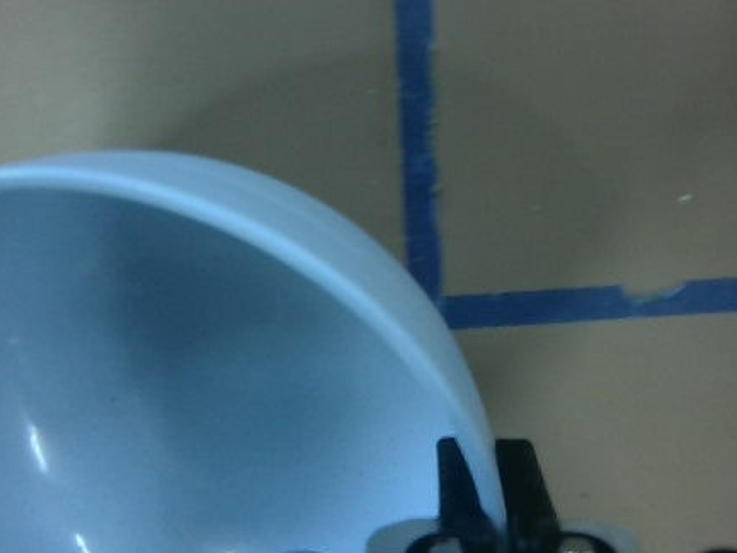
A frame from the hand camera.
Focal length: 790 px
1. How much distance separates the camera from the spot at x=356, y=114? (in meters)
approx. 0.21 m
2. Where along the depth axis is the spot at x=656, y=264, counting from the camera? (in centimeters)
approx. 21 cm
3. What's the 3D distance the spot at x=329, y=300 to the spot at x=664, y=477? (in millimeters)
approx. 119 mm
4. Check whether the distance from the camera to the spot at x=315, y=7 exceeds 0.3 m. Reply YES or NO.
NO
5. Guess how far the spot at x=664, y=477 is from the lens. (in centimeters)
approx. 23 cm
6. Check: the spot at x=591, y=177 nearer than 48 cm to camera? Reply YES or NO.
YES
